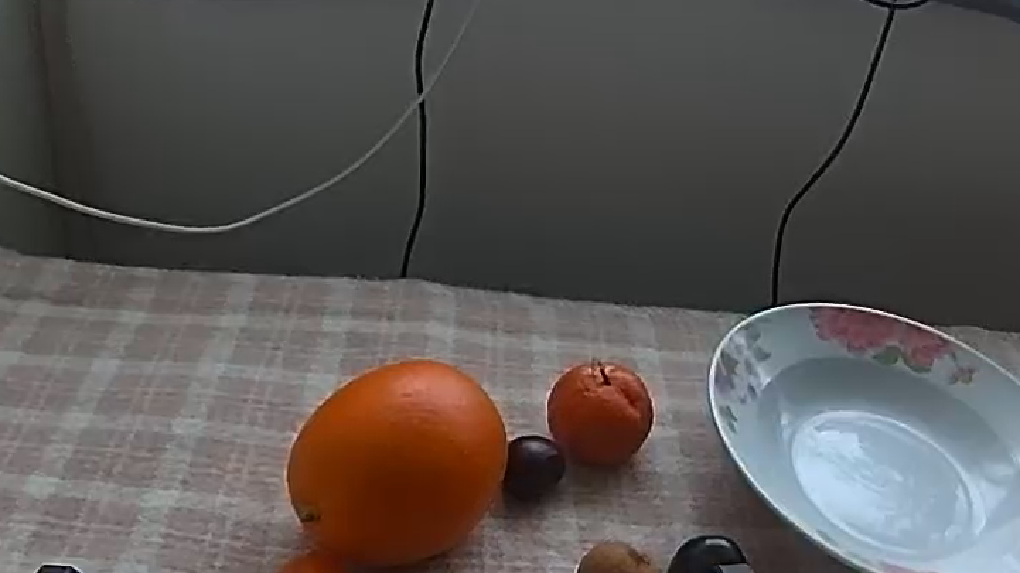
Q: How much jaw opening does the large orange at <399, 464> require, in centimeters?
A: Around 7.3cm, I'd say.
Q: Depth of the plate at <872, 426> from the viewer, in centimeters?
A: Looks like 35.1cm.
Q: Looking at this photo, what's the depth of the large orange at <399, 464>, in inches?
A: Close to 10.4in.
